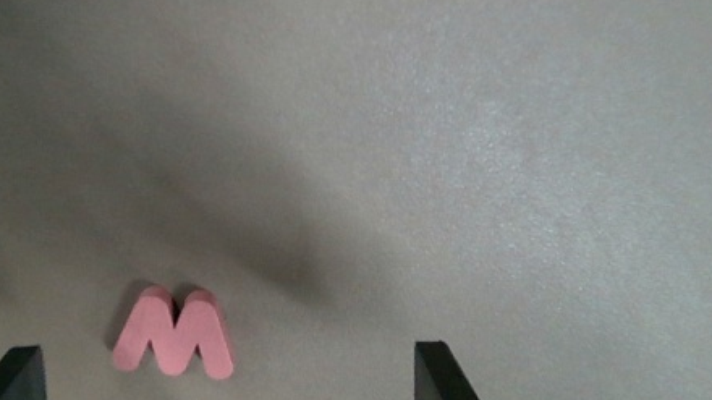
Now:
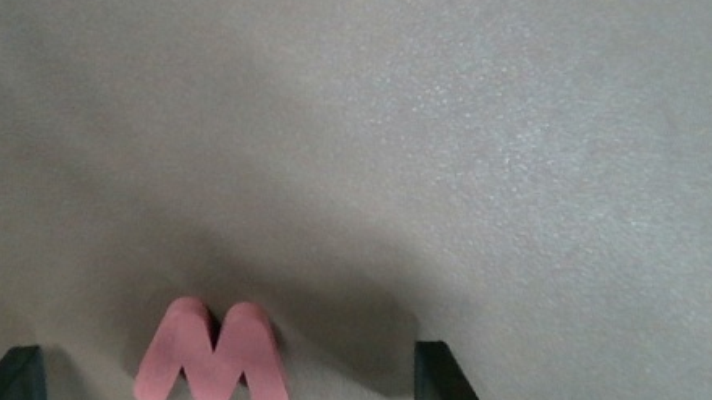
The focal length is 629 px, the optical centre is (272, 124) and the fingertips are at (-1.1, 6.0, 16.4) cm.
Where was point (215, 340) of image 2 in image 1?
[176, 319]
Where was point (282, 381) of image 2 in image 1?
[228, 353]
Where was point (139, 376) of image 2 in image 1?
[116, 349]
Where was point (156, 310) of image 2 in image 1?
[130, 295]
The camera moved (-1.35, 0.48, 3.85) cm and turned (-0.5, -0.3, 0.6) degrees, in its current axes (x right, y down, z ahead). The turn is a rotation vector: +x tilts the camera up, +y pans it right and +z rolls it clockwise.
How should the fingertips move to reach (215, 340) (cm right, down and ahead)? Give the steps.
In image 1: (176, 319)
Lens distortion: small
Without the rotation = (176, 319) rotated by (0.5, 0.3, -0.6) degrees = (182, 314)
Disparity in x = 182 - 215 = -33 px
Pixels from centre = 182 - 272 = -90 px
Depth = (focal length × move right - pixels from centre × move ahead) / disparity = (629 × (-1.35) - (-90) × 3.85) / (-33) = (-849.15 - (-346.5)) / (-33) = -502.65 / (-33) = 15.2 cm
Right of the camera = (x - centre x) × depth / focal length = (215 - 272) × 15.2 / 629 = -1.4 cm
Down from the camera = (y - centre y) × depth / focal length = (340 - 124) × 15.2 / 629 = 5.2 cm
From the fingertips = (right, down, depth) - fingertips = (-1.4, 5.2, 15.2) - (-1.1, 6.0, 16.4) = (-0.3, -0.8, -1.2) cm
Between the fingers? yes
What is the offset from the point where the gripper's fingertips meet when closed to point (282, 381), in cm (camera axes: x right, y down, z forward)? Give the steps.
In image 1: (228, 353)
Lens distortion: small
Without the rotation = (228, 353) rotated by (0.5, 0.3, -0.6) degrees = (234, 347)
Disparity in x = 234 - 282 = -48 px
Pixels from centre = 234 - 272 = -38 px
Depth = (focal length × move right - pixels from centre × move ahead) / disparity = (629 × (-1.35) - (-38) × 3.85) / (-48) = (-849.15 - (-146.3)) / (-48) = -702.85 / (-48) = 14.6 cm
Right of the camera = (x - centre x) × depth / focal length = (282 - 272) × 14.6 / 629 = 0.2 cm
Down from the camera = (y - centre y) × depth / focal length = (381 - 124) × 14.6 / 629 = 6.0 cm
From the fingertips = (right, down, depth) - fingertips = (0.2, 6.0, 14.6) - (-1.1, 6.0, 16.4) = (1.3, 0.0, -1.8) cm
Between the fingers? yes
